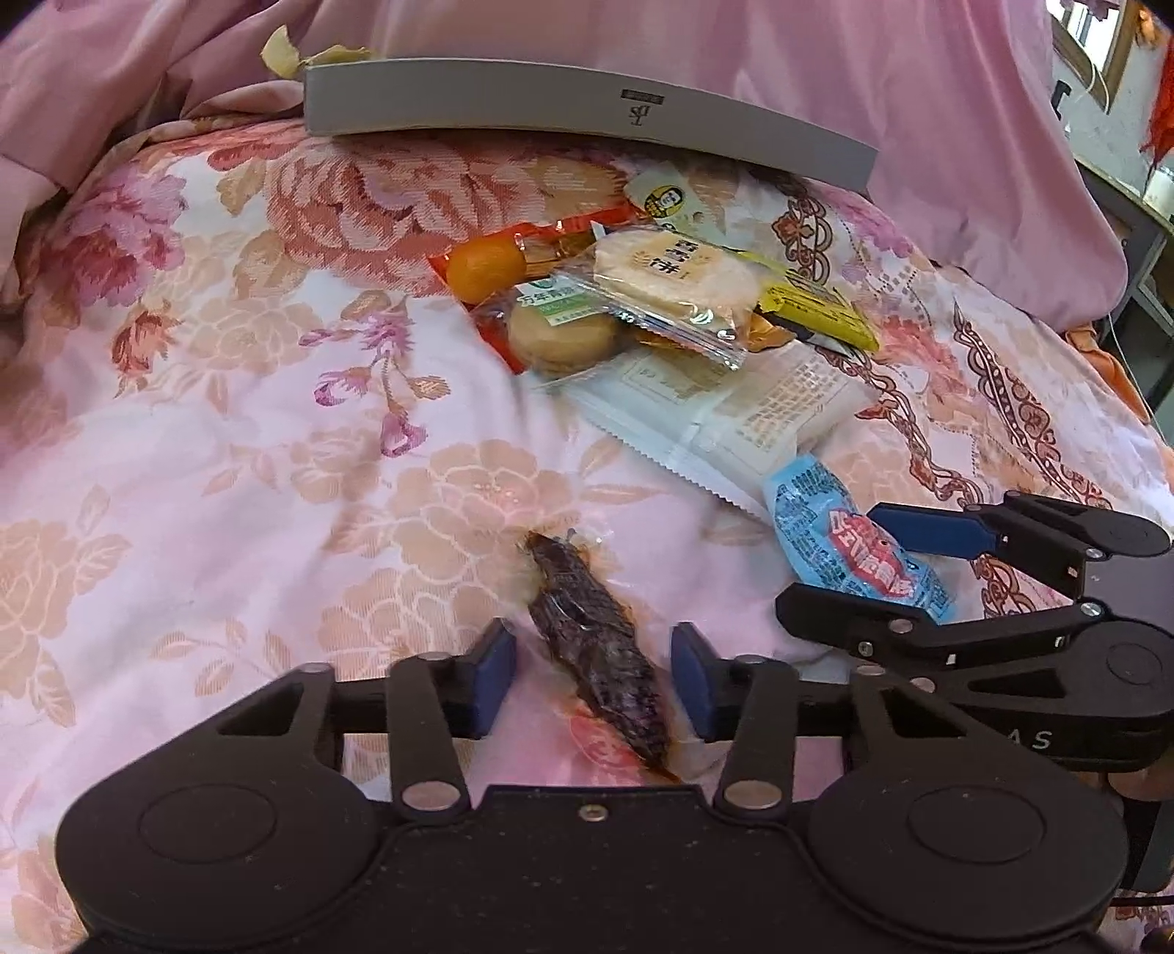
Question: With axes x right, y down, z forward, give the vector in centimetres that goes from the camera to the dark dried-meat snack.
Answer: (0.2, 3.6, 14.2)

